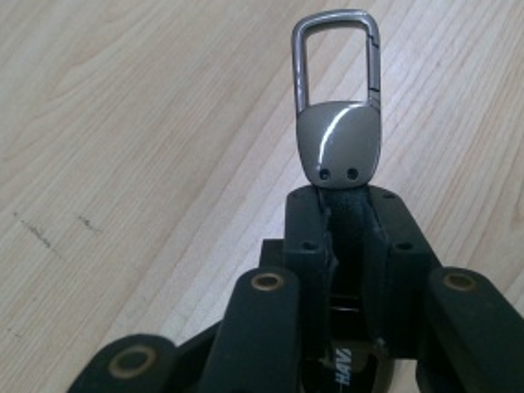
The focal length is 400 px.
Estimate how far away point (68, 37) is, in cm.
22.1
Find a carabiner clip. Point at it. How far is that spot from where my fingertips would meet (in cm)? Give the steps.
Where the fingertips would meet: at (333, 223), depth ≈ 11.4 cm
Carabiner clip: at (337, 114), depth ≈ 10.6 cm
Ahead = object depth - fingertip depth = 10.6 - 11.4 = -0.8 cm
Right of the fingertips ≈ 0.0 cm
Down from the fingertips ≈ -2.9 cm
Distance = sqrt(ahead^2 + right^2 + down^2) = sqrt((-0.8)^2 + 0.0^2 + (-2.9)^2) = 3.0 cm
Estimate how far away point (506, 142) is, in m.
0.179
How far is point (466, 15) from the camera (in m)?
0.191
